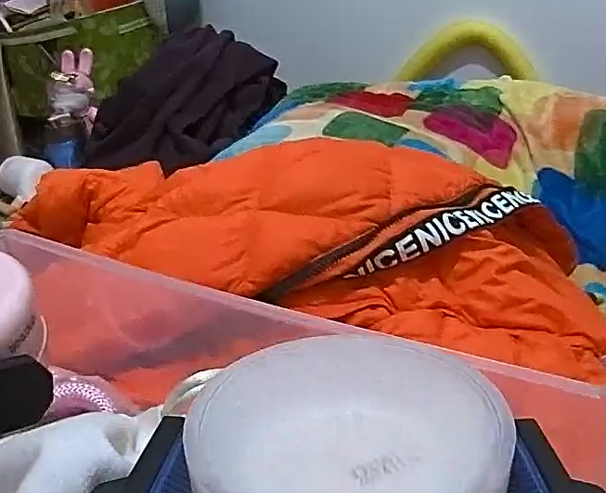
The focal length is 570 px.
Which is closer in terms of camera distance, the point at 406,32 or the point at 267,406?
the point at 267,406

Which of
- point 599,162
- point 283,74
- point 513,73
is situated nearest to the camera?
point 599,162

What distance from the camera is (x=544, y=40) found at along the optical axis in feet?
4.662

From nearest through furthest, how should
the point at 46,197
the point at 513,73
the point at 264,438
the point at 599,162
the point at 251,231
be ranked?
the point at 264,438
the point at 251,231
the point at 46,197
the point at 599,162
the point at 513,73

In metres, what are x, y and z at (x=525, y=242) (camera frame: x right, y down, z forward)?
(0.153, -0.004, 0.374)

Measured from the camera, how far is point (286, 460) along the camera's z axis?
95 mm

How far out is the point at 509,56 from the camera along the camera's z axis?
4.832ft

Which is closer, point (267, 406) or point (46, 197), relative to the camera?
point (267, 406)

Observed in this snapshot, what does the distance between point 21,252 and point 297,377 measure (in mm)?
166

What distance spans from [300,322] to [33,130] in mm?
1846

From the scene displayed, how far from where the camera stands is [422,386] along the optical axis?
0.104m

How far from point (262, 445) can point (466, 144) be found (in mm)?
728

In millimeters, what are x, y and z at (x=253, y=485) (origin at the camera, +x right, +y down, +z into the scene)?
(-9, 41, 92)

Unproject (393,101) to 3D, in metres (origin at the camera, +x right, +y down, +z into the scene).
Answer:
(0.142, -0.232, 0.888)

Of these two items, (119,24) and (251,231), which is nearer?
(251,231)

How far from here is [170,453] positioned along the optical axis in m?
0.099

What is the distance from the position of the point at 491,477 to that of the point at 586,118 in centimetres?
80.7

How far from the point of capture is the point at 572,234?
25.55 inches

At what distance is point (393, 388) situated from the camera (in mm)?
105

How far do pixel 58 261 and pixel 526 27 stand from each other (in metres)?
1.533

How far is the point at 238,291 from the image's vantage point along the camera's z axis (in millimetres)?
282

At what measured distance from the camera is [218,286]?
280mm

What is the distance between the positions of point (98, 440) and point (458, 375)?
72 mm
